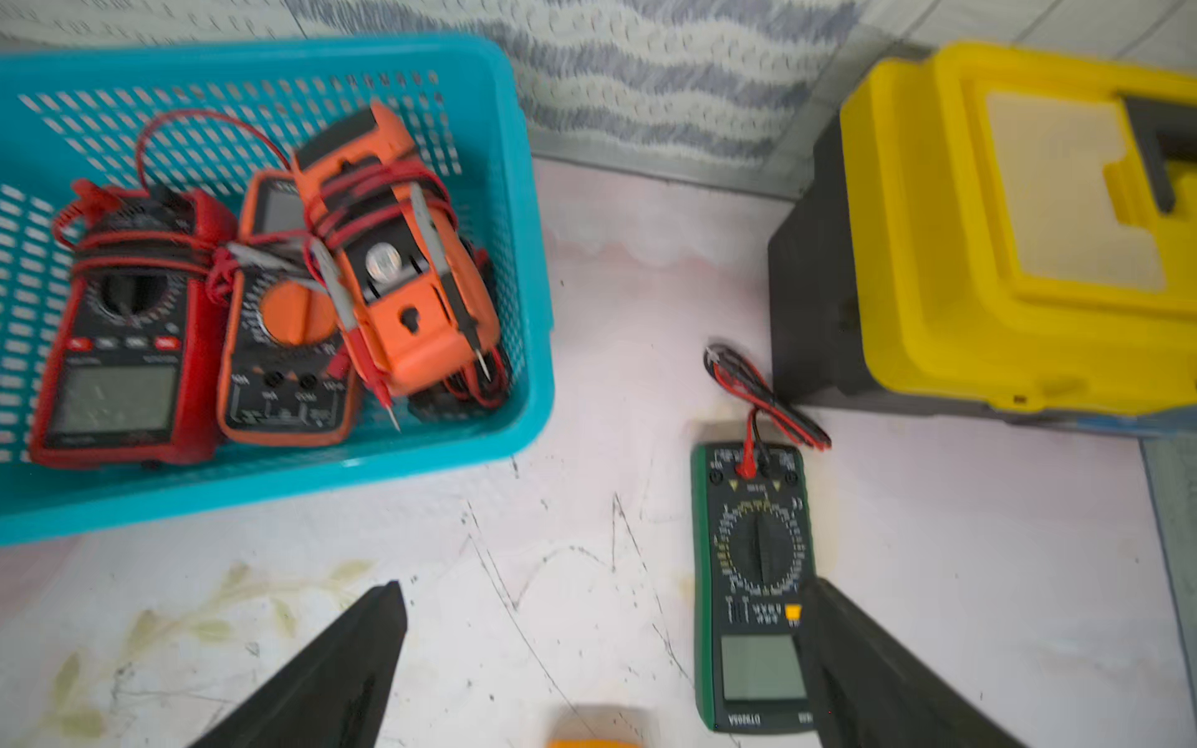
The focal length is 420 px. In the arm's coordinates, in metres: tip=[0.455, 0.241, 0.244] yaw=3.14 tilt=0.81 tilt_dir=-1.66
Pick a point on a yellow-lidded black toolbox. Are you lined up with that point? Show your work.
Yellow-lidded black toolbox: at (1004, 227)
Going straight down, the gripper lands at: (567, 549)
Offset right in the picture: about 0.178 m
Offset up in the picture: about 0.128 m
Picture right, in the arm's axes = (cos(yaw), sin(yaw)) = (cos(3.14), sin(3.14)) = (-1.000, 0.002)
Picture up, in the arm's axes = (-sin(yaw), cos(yaw)) = (-0.002, -1.000)
Move = offset right * picture right + offset up * picture up = 0.178 * (-1.000, 0.002) + 0.128 * (-0.002, -1.000) = (-0.178, -0.128) m
New position = tip + move = (0.455, 0.241) + (-0.178, -0.128) = (0.277, 0.113) m
Distance to move = sqrt((-0.178)^2 + (-0.128)^2) = 0.219 m
Lined up (within 0.02 m)? 0.219 >= 0.02, so no
